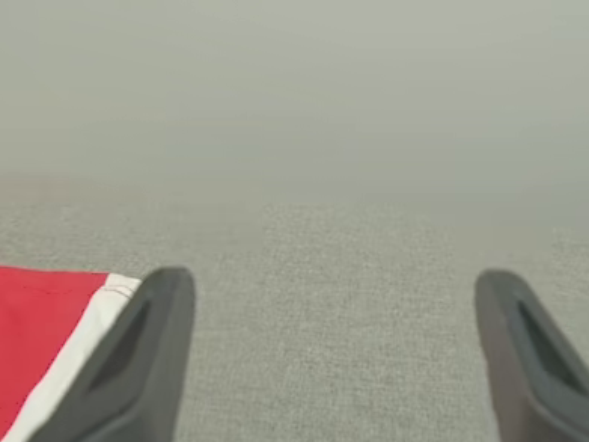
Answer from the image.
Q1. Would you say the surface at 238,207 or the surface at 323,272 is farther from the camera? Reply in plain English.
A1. The surface at 238,207 is more distant.

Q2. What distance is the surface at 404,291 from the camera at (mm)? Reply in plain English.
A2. Approximately 360 millimeters.

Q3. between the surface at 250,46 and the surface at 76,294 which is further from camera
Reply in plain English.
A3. Looks like the surface at 250,46.

